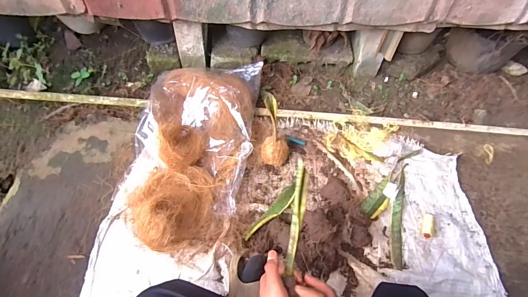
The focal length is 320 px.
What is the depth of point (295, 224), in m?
0.544
